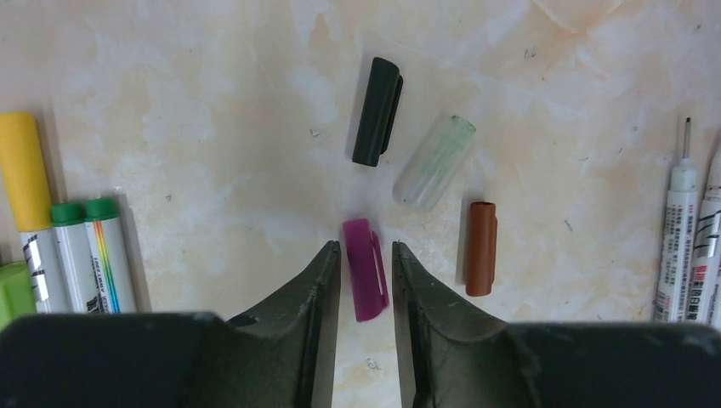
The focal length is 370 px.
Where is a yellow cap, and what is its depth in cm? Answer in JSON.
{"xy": [21, 155], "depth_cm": 12.9}
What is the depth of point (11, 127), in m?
0.127
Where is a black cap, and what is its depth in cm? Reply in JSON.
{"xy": [386, 80], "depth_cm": 14.3}
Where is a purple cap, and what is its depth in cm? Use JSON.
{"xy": [361, 238], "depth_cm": 15.2}
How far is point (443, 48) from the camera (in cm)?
15.5
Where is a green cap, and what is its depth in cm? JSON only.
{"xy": [101, 210], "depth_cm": 13.7}
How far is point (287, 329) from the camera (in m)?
0.065
